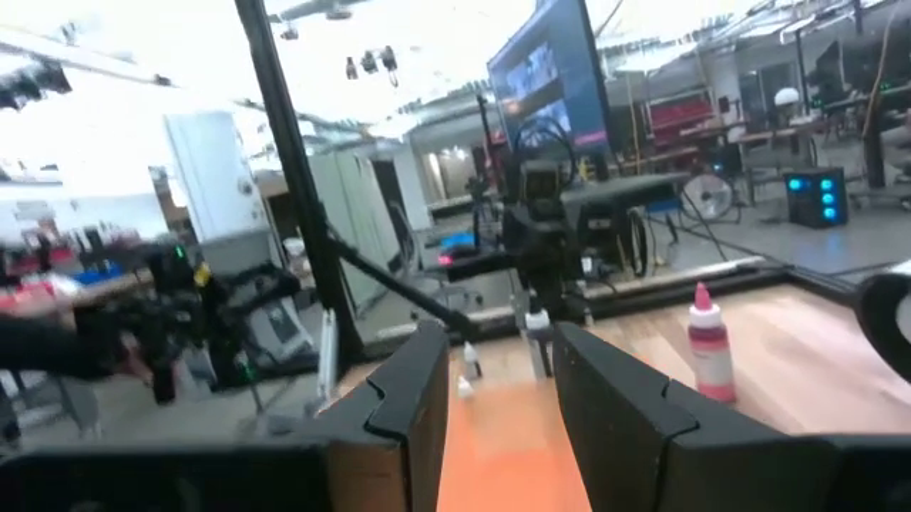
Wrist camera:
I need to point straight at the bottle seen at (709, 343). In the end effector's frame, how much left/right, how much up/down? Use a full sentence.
The in-plane displacement from the gripper axis to the bottle seen at (709, 343) amounts to 230 millimetres right and 175 millimetres down.
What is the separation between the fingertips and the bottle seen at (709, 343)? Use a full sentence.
The gap between the jaw tips and the bottle seen at (709, 343) is about 410 millimetres.
